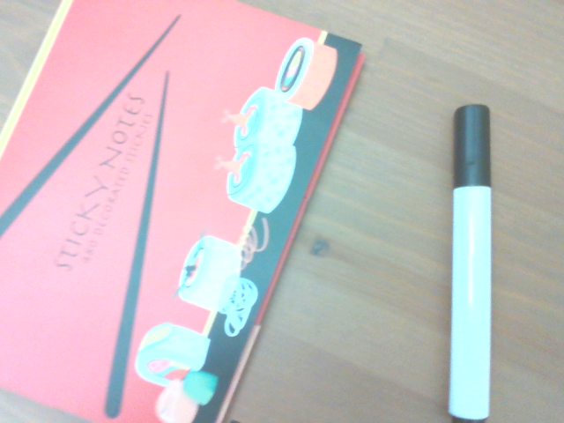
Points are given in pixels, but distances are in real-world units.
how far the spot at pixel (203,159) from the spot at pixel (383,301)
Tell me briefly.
Around 9.7 centimetres, point to point.

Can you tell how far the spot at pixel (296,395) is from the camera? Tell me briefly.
Roughly 22.3 centimetres from the viewpoint.

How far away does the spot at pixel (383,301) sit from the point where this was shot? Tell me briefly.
That's 22.6 centimetres.

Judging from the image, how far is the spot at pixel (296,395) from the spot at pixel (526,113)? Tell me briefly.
It comes to 15.7 centimetres.

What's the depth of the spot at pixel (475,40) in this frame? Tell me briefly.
Depth: 24.0 centimetres.

